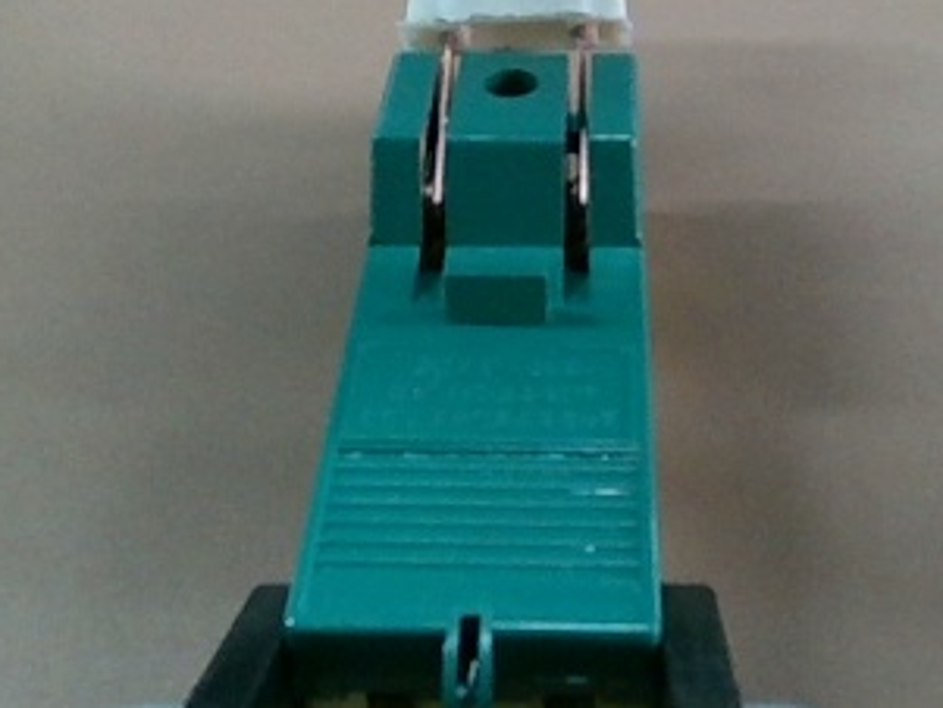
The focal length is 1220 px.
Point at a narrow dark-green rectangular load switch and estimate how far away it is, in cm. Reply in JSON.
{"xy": [477, 590], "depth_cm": 14.1}
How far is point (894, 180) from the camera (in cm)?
25.5
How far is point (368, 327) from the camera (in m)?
0.176
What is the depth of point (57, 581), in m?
0.179
